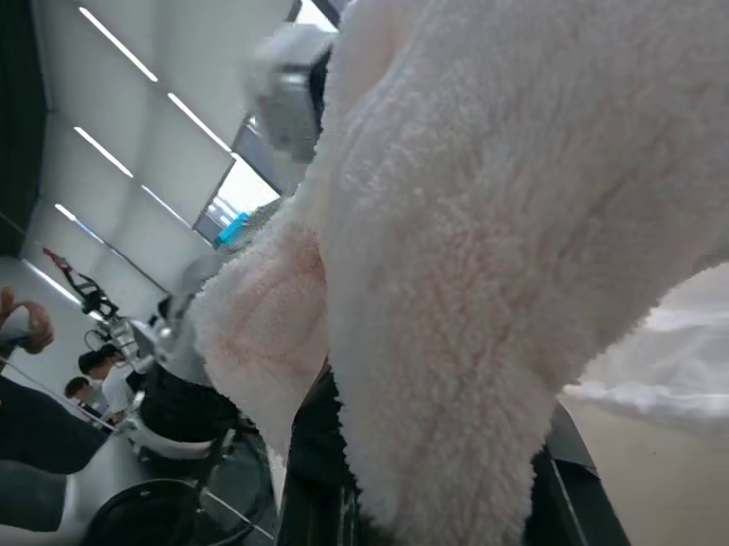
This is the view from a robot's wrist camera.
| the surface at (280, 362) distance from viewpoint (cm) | 10.6 |
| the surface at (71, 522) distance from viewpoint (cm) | 25.0 |
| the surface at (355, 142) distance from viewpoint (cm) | 6.6 |
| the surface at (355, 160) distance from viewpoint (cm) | 6.4 |
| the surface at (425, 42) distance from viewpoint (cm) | 6.1 |
